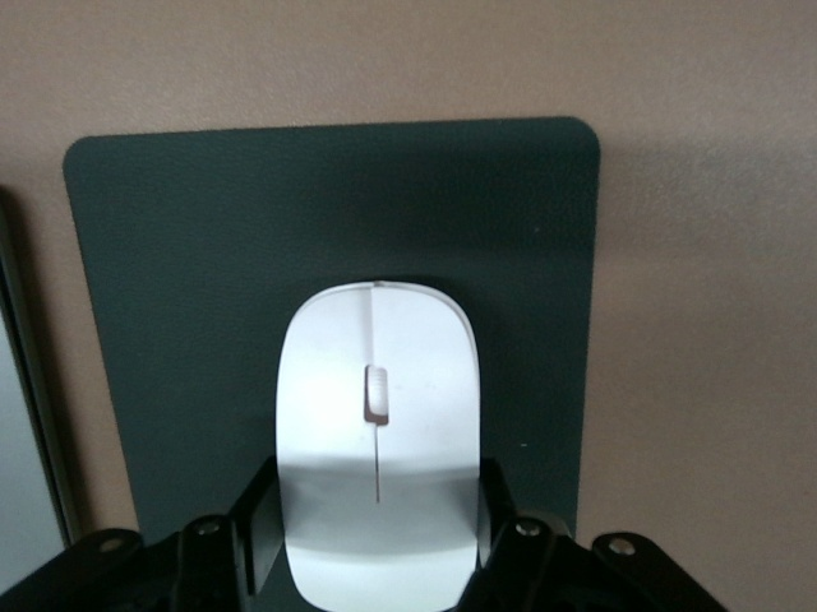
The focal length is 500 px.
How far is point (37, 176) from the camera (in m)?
0.15
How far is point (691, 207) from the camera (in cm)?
15.1
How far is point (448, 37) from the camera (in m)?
0.14
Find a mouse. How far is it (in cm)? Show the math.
Pixel: (378, 394)
Edge pixels: (276, 446), (479, 446)
Apparent span = 479 - 276 = 203 px
Physical span: about 5.7 cm
Distance = focal length * physical span / apparent span = 500 * 5.7 / 203 = 14.0 cm
